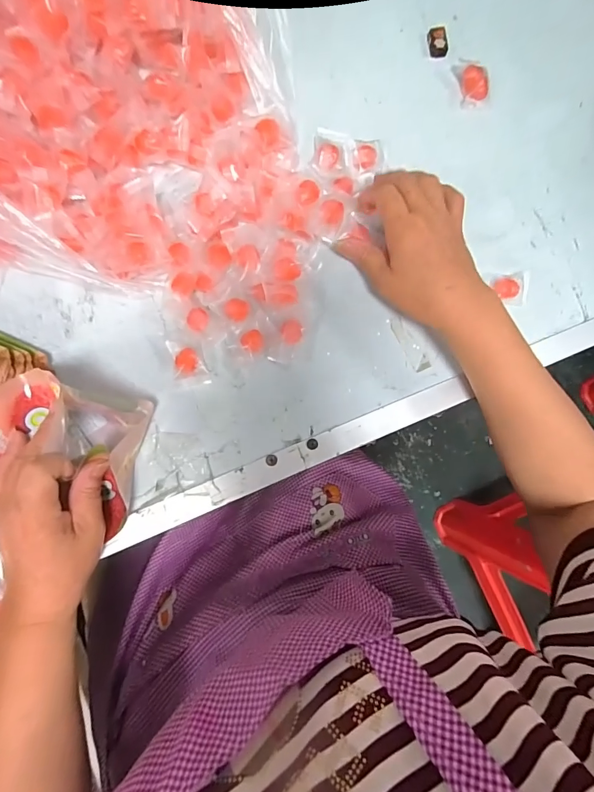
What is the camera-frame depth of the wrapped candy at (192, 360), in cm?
34.6
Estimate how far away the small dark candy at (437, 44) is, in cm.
40.5
